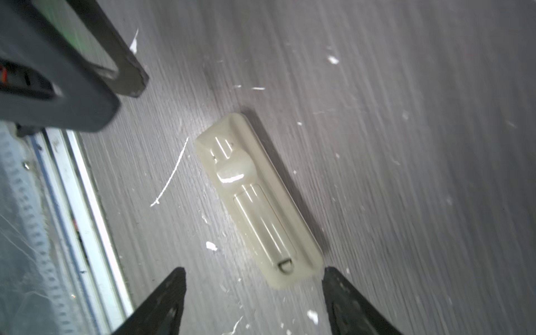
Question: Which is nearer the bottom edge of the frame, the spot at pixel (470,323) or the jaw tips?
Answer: the spot at pixel (470,323)

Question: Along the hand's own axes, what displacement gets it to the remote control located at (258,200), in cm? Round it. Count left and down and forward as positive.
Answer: 0, -1, 5

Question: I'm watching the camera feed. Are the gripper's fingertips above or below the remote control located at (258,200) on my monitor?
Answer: below

